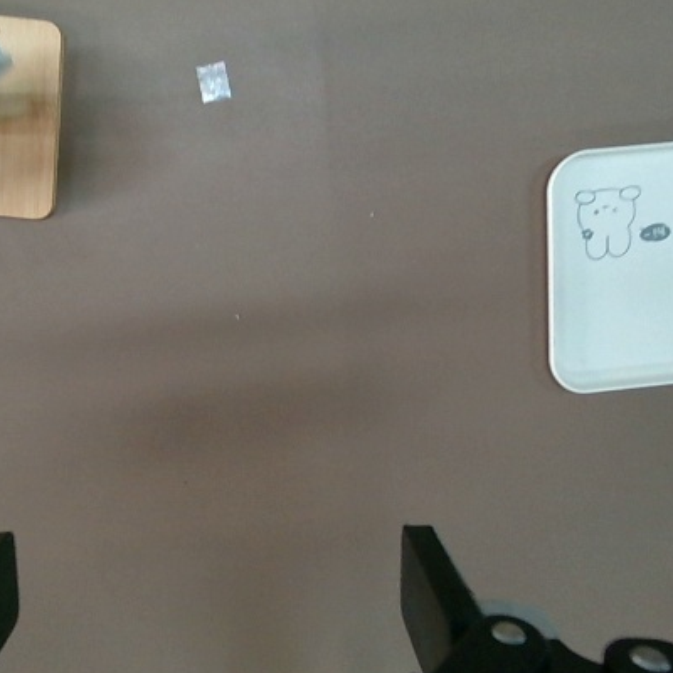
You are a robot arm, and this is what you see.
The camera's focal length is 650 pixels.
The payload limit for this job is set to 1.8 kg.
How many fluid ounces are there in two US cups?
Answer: There are 16 US fluid ounces in two US cups.
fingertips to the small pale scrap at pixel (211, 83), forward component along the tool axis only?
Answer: about 39.6 centimeters
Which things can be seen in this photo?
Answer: The photo shows a white tray-like item with a cartoon animal drawing, part of a wooden board, a small silvery scrap and black gripper parts over a brownish-grey surface.
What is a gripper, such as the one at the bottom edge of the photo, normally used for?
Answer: A gripper is normally used for grasping, holding and moving objects.
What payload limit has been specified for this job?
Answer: The specified payload limit is 1.8 kg.
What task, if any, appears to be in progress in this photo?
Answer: No specific task is evident, as the black gripper is positioned over the surface without visibly holding anything.
